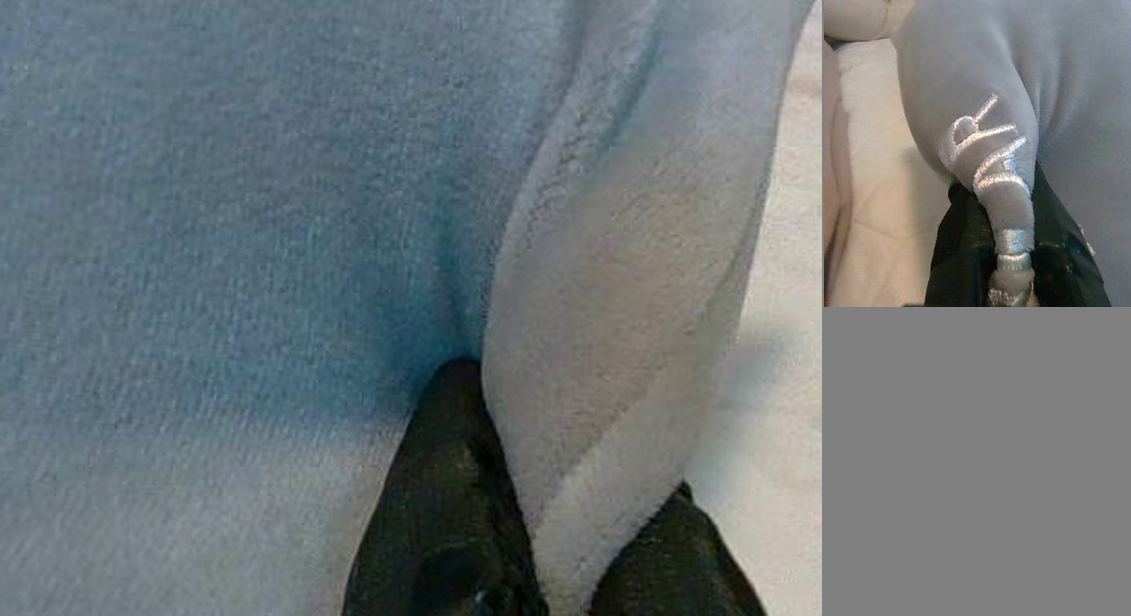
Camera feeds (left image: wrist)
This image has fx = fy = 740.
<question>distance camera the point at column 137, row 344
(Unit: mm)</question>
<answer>85mm</answer>
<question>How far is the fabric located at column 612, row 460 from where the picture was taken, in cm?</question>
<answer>6.3cm</answer>
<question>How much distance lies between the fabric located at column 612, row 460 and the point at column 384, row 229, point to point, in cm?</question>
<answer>3.8cm</answer>
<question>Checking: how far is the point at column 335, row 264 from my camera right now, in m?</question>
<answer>0.086m</answer>
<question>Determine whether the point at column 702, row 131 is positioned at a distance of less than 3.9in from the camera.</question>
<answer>Yes</answer>
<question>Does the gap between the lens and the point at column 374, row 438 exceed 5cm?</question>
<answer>Yes</answer>
